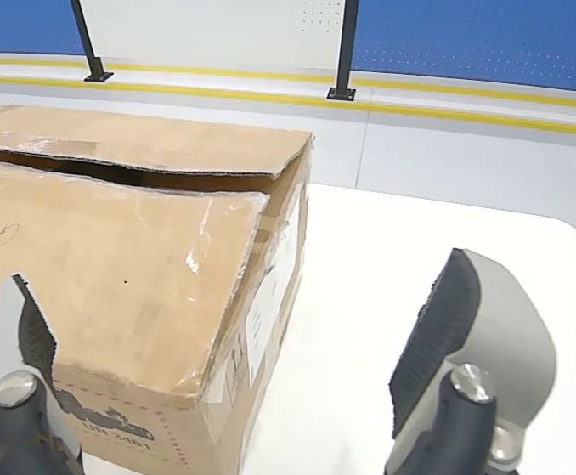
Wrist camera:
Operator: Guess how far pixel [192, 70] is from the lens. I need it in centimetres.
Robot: approximately 232.9 centimetres
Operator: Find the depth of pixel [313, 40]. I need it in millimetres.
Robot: approximately 2114 millimetres
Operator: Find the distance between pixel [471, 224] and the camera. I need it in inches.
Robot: approximately 20.1 inches
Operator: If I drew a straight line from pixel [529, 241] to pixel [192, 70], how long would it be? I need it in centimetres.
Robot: approximately 222.7 centimetres
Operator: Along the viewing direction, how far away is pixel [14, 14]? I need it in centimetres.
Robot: approximately 218.2 centimetres
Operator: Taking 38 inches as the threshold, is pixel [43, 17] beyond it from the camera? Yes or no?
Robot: yes
